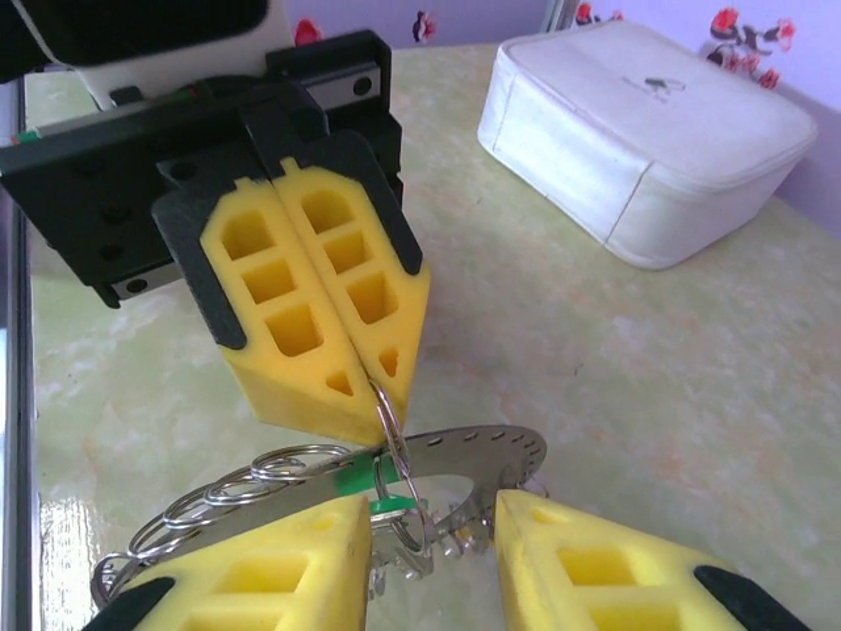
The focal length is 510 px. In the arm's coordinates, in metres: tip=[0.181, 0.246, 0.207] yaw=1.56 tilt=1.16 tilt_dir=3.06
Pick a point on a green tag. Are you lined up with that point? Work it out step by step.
Green tag: pixel (388, 468)
Spot straight below the gripper: below the image
Gap right in the image ≈ -0.008 m
Gap up in the image ≈ 0.015 m
Image right, in the arm's axes = (cos(yaw), sin(yaw)) = (cos(1.56), sin(1.56)) = (0.011, 1.000)
Image up, in the arm's axes = (-sin(yaw), cos(yaw)) = (-1.000, 0.011)
Move = gap right × image right + gap up × image up = -0.008 × (0.011, 1.000) + 0.015 × (-1.000, 0.011) = (-0.015, -0.008) m
New position = tip + move = (0.181, 0.246) + (-0.015, -0.008) = (0.166, 0.238) m
Length of the move = √((-0.015)² + (-0.008)²) = 0.017 m
Lined up (within 0.02 m)? 0.017 < 0.02, so yes
